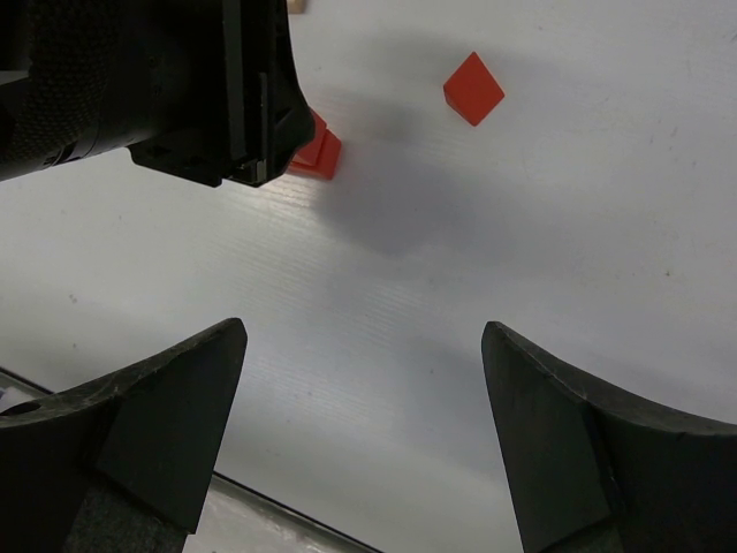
the red block at (475,92) side-to-side offset	Right by 7 cm
viewer distance to the red block at (475,92)	30 cm
